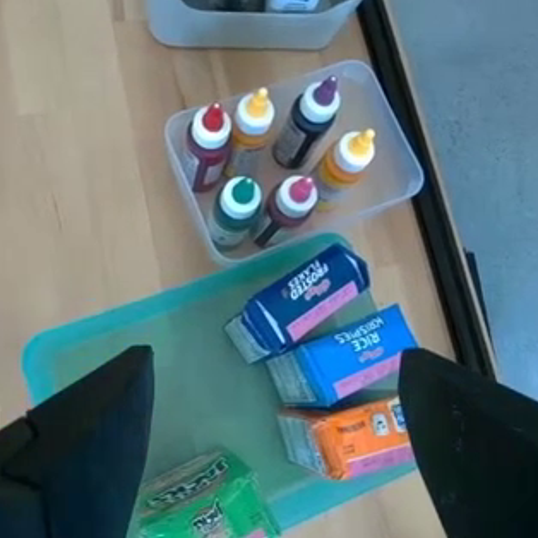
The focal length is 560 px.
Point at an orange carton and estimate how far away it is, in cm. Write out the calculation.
Location: (348, 442)
Opposite edges: (342, 410), (350, 477)
Size in the image = sqrt((350 - 342)**2 + (477 - 410)**2) = 67 px
Physical size ~ 3.9 cm
Distance = focal length * physical size / size in the image = 560 * 3.9 / 67 = 32.6 cm
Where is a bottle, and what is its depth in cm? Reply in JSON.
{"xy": [314, 108], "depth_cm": 41.7}
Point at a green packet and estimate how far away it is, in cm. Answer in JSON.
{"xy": [208, 523], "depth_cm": 31.2}
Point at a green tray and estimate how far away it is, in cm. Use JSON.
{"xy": [216, 400], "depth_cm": 45.1}
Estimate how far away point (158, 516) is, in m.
0.323
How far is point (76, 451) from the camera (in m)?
0.067
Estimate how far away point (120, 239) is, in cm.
46.8
